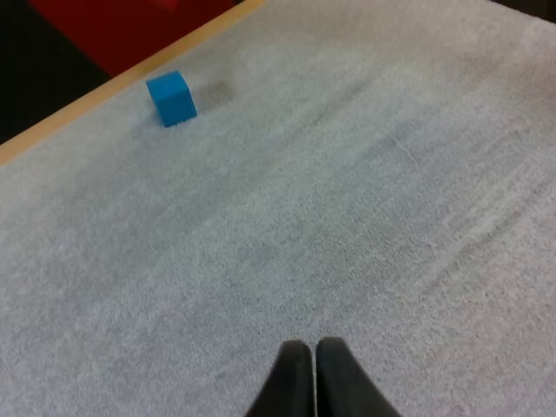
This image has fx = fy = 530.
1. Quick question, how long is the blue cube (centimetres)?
5.3cm
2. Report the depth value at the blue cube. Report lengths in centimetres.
56.8cm
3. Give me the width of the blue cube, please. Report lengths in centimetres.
3.8cm
